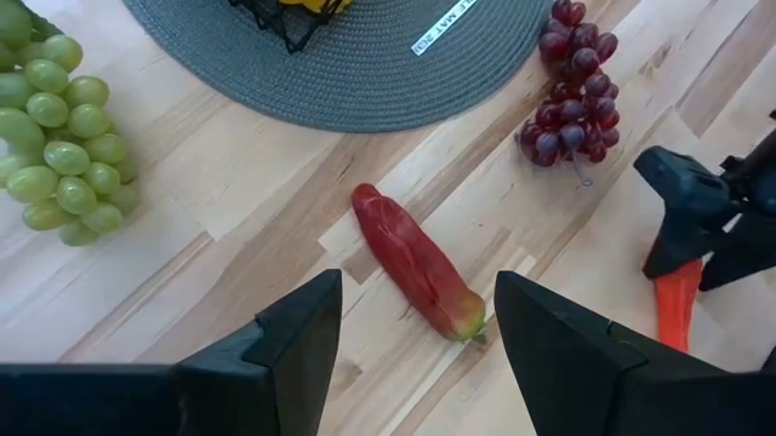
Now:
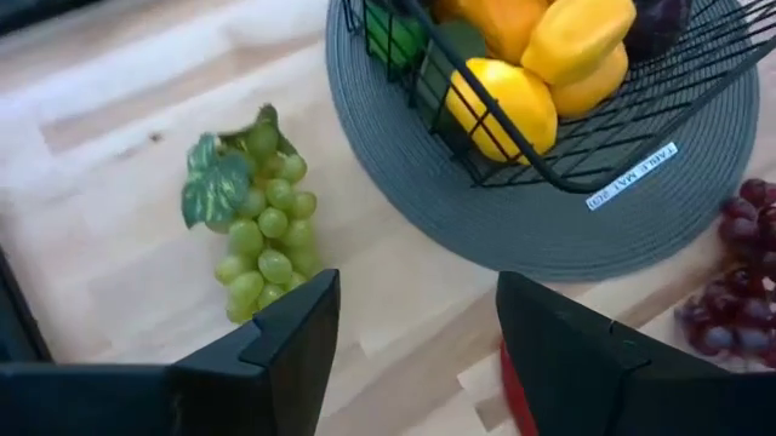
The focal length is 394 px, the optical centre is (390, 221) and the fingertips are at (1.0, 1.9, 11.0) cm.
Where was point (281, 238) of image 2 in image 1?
[66, 126]
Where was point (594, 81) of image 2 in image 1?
out of view
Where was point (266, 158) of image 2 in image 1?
[20, 41]
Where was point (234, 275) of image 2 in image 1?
[12, 171]
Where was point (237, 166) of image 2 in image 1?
out of view
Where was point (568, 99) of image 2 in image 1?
out of view
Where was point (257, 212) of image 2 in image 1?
[21, 99]
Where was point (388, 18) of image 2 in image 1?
out of view
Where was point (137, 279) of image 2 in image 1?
out of view
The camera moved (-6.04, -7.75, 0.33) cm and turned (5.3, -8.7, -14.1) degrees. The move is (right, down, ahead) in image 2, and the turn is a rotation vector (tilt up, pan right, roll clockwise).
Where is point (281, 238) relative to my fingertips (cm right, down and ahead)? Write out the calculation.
Same point in image 1: (66, 126)
Lens distortion: small
With the camera's turn undone = (66, 126) rotated by (-5.3, 8.7, 14.1) degrees = (185, 111)
Disparity in y = 111 - 238 = -127 px
Pixels from centre = 111 - 221 = -110 px
Depth = (focal length * move down - pixels from centre * move ahead) / disparity = (394 * (-7.75) - (-110) * 0.33) / (-127) = (-3053.5 - (-36.3)) / (-127) = -3017.2 / (-127) = 23.8 cm
Right of the camera = (x - centre x) * depth / focal length = (281 - 390) * 23.8 / 394 = -6.6 cm
Down from the camera = (y - centre y) * depth / focal length = (238 - 221) * 23.8 / 394 = 1.0 cm
From the fingertips = (right, down, depth) - fingertips = (-6.6, 1.0, 23.8) - (1.0, 1.9, 11.0) = (-7.6, -0.9, 12.8) cm
Between the fingers? no
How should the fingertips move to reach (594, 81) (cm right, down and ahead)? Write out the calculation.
Same point in image 1: out of view, so can't triangulate
Estimated depth ≈ 26.5 cm
Right of the camera ≈ 13.9 cm
Down from the camera ≈ -9.5 cm
From the fingertips = (right, down, depth) - fingertips = (13.9, -9.5, 26.5) - (1.0, 1.9, 11.0) = (12.9, -11.4, 15.5) cm
Between the fingers? no
